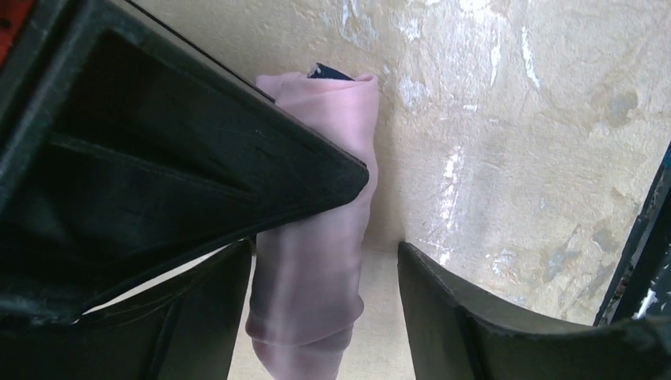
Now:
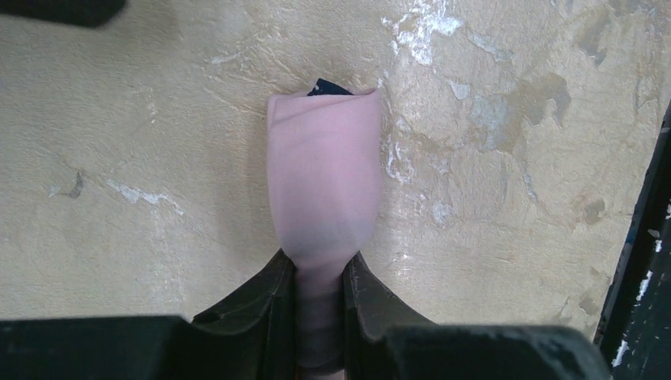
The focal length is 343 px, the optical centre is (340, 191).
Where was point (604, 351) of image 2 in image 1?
[622, 302]
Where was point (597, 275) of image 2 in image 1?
[619, 199]
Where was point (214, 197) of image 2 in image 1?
hidden
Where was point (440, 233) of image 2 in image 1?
[409, 120]
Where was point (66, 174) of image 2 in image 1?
out of view
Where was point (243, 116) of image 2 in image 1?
out of view
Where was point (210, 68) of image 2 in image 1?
out of view
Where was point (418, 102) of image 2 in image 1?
out of view
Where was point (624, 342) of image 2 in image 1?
[652, 292]
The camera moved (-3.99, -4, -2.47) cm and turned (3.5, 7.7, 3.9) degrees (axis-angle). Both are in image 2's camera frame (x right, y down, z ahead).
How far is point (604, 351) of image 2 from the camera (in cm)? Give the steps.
Match in image 1: (622, 302)
Lens distortion: small
With the camera's turn undone = (622, 302) rotated by (-3.5, -7.7, -3.9) degrees = (563, 297)
Disparity in y = 297 − 351 = -54 px
Pixels from centre = 297 − 191 = 106 px
Depth = (focal length × move down − pixels from centre × move ahead) / disparity = (343 × (-4) − 106 × (-2.47)) / (-54) = (-1372 − (-261.82)) / (-54) = -1110.18 / (-54) = 20.6 cm
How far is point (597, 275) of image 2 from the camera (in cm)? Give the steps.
Match in image 1: (619, 199)
Lens distortion: small
With the camera's turn undone = (619, 199) rotated by (-3.5, -7.7, -3.9) degrees = (551, 202)
Disparity in y = 202 − 275 = -73 px
Pixels from centre = 202 − 191 = 11 px
Depth = (focal length × move down − pixels from centre × move ahead) / disparity = (343 × (-4) − 11 × (-2.47)) / (-73) = (-1372 − (-27.17)) / (-73) = -1344.83 / (-73) = 18.4 cm
